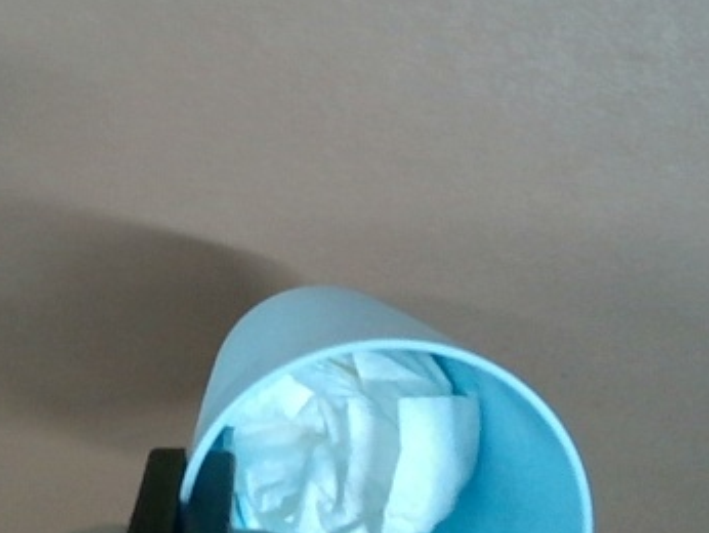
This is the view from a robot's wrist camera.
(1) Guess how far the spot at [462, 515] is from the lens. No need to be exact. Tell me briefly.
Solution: Maybe 19 cm.
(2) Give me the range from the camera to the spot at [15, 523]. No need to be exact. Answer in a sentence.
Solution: The spot at [15, 523] sits about 26 cm away.
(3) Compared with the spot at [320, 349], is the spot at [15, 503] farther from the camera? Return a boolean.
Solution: True
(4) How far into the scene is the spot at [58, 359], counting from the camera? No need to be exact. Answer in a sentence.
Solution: It's about 25 cm away.
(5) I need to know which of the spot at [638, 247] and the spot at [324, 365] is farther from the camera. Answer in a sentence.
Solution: The farther one is the spot at [638, 247].
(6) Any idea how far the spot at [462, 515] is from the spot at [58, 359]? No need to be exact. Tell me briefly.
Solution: Roughly 14 cm in a straight line.
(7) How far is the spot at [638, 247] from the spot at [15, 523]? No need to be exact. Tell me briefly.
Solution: Around 23 cm, point to point.
